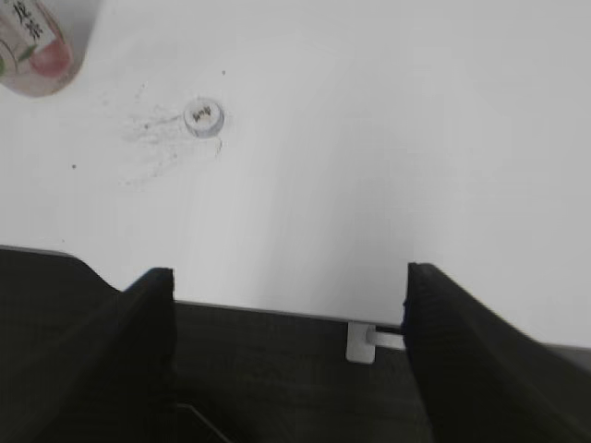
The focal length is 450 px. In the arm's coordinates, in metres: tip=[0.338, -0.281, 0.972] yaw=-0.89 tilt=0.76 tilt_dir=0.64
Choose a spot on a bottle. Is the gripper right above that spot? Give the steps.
Bottle: pixel (38, 66)
Where the gripper would land: (268, 352)
Offset right in the image ≈ -0.177 m
Offset up in the image ≈ 0.193 m
Image right, in the arm's axes = (cos(yaw), sin(yaw)) = (cos(-0.89), sin(-0.89)) = (0.629, -0.777)
Image up, in the arm's axes = (-sin(yaw), cos(yaw)) = (0.777, 0.629)
Move = offset right × image right + offset up × image up = -0.177 × (0.629, -0.777) + 0.193 × (0.777, 0.629) = (0.039, 0.259) m
Goal = tip + move = (0.338, -0.281) + (0.039, 0.259) = (0.377, -0.022) m
Length of the move = √(0.039² + 0.259²) = 0.262 m
Lined up (within 0.02 m)? 0.262 ≥ 0.02, so no
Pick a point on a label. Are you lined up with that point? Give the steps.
Label: pixel (25, 17)
Where the gripper would land: (268, 352)
Offset right in the image ≈ -0.170 m
Offset up in the image ≈ 0.206 m
Image right, in the arm's axes = (cos(yaw), sin(yaw)) = (cos(-0.89), sin(-0.89)) = (0.629, -0.777)
Image up, in the arm's axes = (-sin(yaw), cos(yaw)) = (0.777, 0.629)
Move = offset right × image right + offset up × image up = -0.170 × (0.629, -0.777) + 0.206 × (0.777, 0.629) = (0.053, 0.262) m
Goal = tip + move = (0.338, -0.281) + (0.053, 0.262) = (0.391, -0.019) m
Length of the move = √(0.053² + 0.262²) = 0.267 m
Lined up (within 0.02 m)? 0.267 ≥ 0.02, so no
